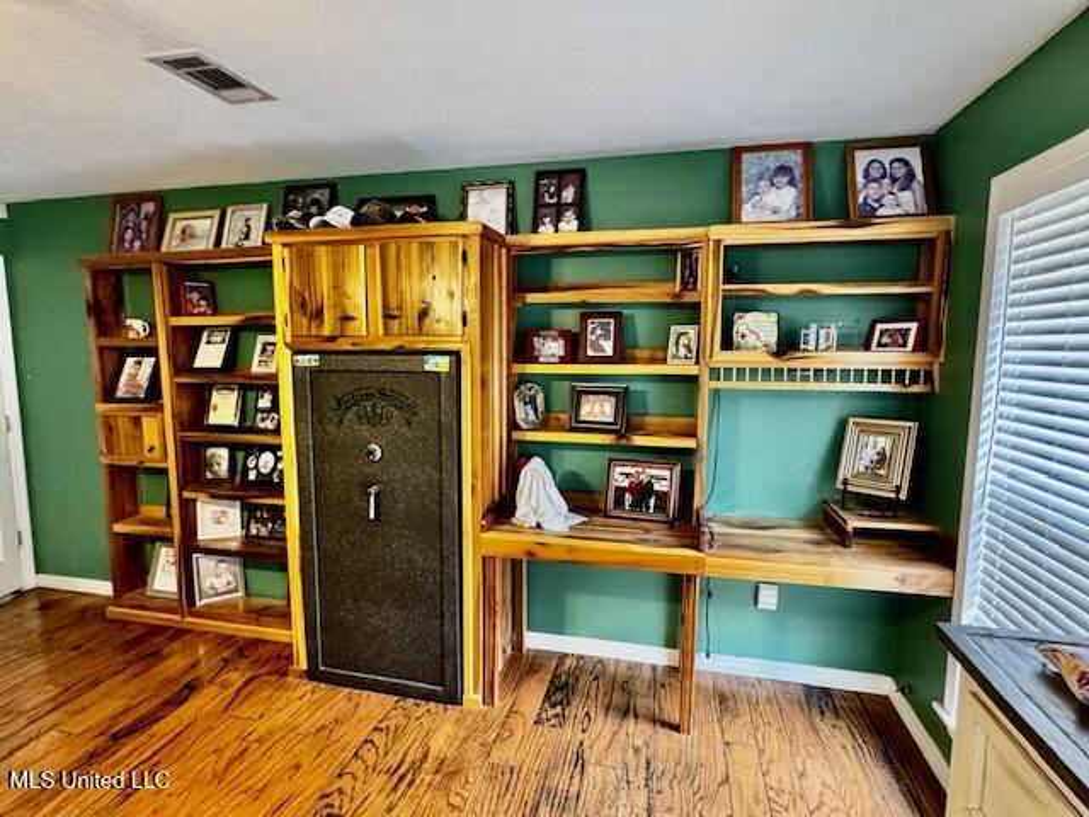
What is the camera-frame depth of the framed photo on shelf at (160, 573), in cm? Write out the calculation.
Edge pixels: (162, 542), (162, 597)
Physical size across the view ≈ 33.6 cm
Apparent size = 597 - 542 = 55 px
Focal length ≈ 530 px
Distance = focal length · physical size / apparent size = 530 · 33.6 / 55 = 323.8 cm
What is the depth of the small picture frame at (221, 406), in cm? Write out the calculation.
Edge pixels: (223, 385), (223, 428)
Physical size across the view ≈ 24.7 cm
Apparent size = 428 - 385 = 43 px
Distance = focal length · physical size / apparent size = 530 · 24.7 / 43 = 304.4 cm
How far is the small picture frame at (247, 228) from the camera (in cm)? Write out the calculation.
Edge pixels: (222, 227), (266, 227)
Physical size across the view ≈ 24.6 cm
Apparent size = 266 - 222 = 44 px
Distance = focal length · physical size / apparent size = 530 · 24.6 / 44 = 296.3 cm
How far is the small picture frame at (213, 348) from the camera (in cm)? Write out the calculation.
Edge pixels: (213, 326), (213, 371)
Physical size across the view ≈ 25.7 cm
Apparent size = 371 - 326 = 45 px
Distance = focal length · physical size / apparent size = 530 · 25.7 / 45 = 302.7 cm
